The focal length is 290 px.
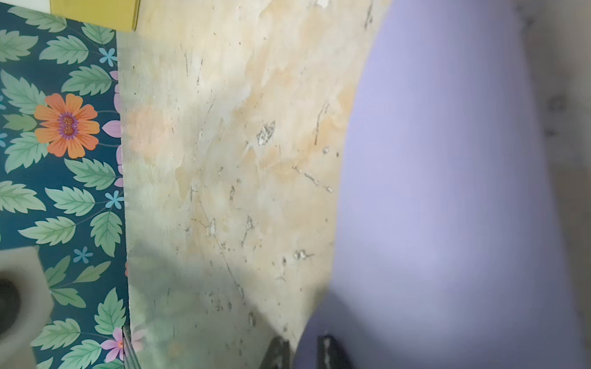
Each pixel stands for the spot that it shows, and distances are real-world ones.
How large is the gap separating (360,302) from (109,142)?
0.609 metres

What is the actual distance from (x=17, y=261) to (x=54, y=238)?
20.05 inches

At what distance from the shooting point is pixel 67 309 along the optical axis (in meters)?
0.501

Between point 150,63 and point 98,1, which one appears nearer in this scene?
point 150,63

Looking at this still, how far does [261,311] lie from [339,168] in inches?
2.98

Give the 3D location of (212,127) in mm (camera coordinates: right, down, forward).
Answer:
(-48, -31, 168)

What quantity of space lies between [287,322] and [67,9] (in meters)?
0.366

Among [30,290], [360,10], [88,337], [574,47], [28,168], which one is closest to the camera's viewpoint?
[574,47]

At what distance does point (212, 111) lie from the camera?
166mm

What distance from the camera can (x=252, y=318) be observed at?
0.137 meters

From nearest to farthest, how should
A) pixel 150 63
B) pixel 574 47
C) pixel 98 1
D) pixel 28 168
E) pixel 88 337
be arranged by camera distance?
pixel 574 47 < pixel 150 63 < pixel 98 1 < pixel 28 168 < pixel 88 337

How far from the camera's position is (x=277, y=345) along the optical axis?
8.6 centimetres

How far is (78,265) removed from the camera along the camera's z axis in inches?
20.27

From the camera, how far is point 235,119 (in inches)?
5.67

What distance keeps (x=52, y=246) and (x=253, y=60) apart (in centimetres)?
56.1

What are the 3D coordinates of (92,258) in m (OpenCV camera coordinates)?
(-0.373, 0.128, 0.527)

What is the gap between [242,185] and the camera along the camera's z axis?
0.459 ft

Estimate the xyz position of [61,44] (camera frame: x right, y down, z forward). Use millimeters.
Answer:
(-419, -233, 518)

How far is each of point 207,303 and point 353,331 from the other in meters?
0.126

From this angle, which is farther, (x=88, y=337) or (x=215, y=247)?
(x=88, y=337)

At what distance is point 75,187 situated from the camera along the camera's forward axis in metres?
0.517

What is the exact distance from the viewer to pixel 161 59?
0.246 metres

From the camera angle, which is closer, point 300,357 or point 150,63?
point 300,357
